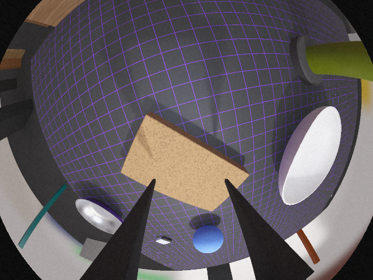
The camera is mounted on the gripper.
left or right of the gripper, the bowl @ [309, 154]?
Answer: Right.
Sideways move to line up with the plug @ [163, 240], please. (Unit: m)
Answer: Left 0.063 m.
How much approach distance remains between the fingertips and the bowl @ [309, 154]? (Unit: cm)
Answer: 4.2 cm.
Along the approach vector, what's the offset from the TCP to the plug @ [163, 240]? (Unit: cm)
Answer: 3.9 cm.
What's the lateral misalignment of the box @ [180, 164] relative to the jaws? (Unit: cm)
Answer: Left 1.1 cm.
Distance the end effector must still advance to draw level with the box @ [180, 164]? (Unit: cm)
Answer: 2.2 cm.
